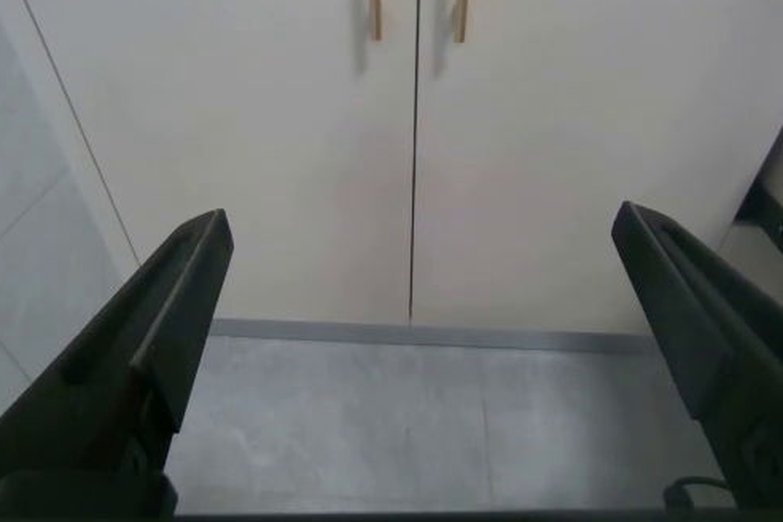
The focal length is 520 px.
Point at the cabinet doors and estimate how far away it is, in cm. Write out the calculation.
Location: (405, 129)
Edges: (86, 139), (412, 139)
Span in pixels = 412 - 86 = 326 px
Actual span ≈ 40.3 cm
Depth = focal length · actual span / span in pixels = 520 · 40.3 / 326 = 64.3 cm
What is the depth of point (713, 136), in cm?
58.1
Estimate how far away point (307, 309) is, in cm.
83.1
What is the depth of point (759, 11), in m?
0.490
